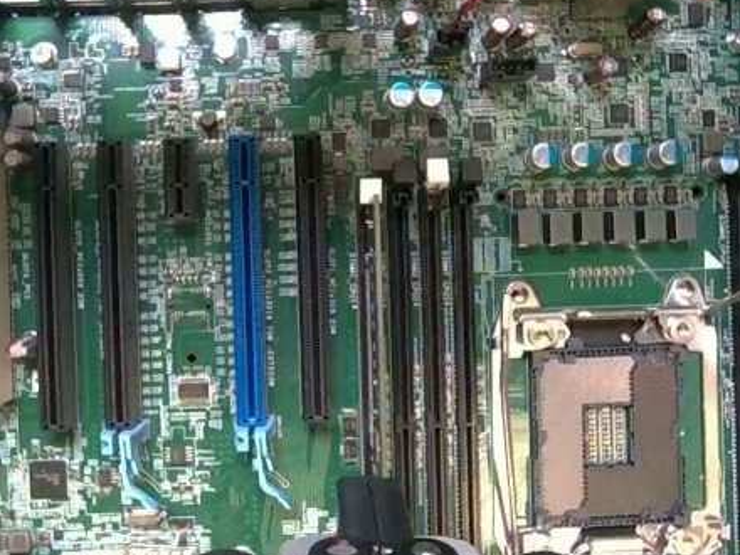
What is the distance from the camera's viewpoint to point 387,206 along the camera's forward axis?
213mm

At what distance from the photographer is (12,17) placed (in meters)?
0.20

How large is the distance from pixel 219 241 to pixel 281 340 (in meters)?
0.04

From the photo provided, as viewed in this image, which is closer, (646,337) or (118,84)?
(118,84)

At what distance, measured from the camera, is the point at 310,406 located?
0.681 ft

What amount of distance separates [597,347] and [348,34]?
0.13m

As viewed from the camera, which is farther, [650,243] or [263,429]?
[650,243]

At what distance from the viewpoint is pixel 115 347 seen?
20.4 cm

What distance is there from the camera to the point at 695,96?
0.746 feet

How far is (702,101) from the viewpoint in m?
0.23

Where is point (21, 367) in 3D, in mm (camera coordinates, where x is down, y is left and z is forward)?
(29, 112, 206)

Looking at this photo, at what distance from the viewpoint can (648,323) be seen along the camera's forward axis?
227mm

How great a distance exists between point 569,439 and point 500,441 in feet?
0.07

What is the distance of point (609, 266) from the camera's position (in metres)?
0.23

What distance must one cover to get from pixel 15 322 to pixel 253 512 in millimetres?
98

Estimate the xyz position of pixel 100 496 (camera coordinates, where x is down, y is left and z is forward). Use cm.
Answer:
(7.1, 8.8, 21.0)

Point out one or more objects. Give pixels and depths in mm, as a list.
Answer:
- CPU socket (609, 431): 228 mm
